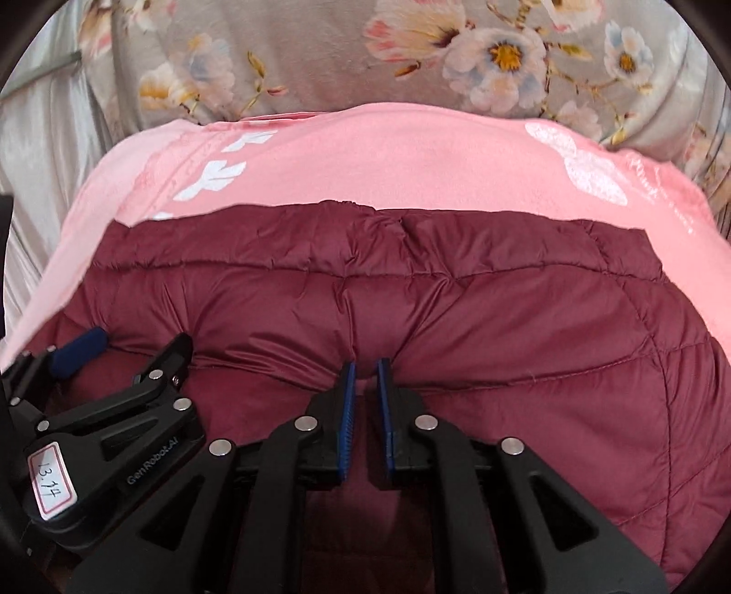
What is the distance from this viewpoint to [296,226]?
0.538 feet

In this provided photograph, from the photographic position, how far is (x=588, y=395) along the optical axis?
0.092 metres

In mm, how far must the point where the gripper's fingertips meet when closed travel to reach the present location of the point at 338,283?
46

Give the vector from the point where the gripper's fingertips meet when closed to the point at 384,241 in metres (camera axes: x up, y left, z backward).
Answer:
(0.067, -0.010, -0.026)

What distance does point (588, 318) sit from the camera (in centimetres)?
11.1

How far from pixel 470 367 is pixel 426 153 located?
31.0 cm

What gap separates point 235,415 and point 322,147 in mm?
380

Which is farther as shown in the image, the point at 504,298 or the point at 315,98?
the point at 315,98

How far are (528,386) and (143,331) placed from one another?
210 mm

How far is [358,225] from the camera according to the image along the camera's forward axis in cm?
16.4

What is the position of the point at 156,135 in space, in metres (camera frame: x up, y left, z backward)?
(0.353, 0.456, -0.413)

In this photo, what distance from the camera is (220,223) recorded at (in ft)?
0.571

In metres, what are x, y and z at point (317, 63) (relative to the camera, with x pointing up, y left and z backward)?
(0.430, 0.088, -0.382)

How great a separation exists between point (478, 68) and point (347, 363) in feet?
1.842

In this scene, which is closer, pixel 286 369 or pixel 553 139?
pixel 286 369

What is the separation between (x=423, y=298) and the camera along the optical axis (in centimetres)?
13.1

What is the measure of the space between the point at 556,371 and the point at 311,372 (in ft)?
0.367

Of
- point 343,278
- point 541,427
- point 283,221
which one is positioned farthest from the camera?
point 283,221

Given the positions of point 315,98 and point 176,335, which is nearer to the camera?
point 176,335

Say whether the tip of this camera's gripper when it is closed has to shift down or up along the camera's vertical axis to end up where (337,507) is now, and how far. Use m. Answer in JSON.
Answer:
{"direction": "down", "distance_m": 0.040}

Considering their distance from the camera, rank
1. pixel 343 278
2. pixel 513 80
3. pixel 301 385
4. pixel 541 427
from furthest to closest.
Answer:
pixel 513 80 > pixel 343 278 > pixel 301 385 > pixel 541 427

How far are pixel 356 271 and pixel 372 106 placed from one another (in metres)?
0.465

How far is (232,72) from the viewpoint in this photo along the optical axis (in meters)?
0.387

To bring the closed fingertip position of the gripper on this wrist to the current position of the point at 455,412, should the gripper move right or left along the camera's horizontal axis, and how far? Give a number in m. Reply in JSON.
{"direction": "right", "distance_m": 0.035}

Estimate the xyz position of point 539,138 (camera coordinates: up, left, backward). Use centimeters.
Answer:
(29.7, -33.1, -39.4)

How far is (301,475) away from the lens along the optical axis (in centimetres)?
6.5

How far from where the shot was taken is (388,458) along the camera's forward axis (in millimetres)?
69
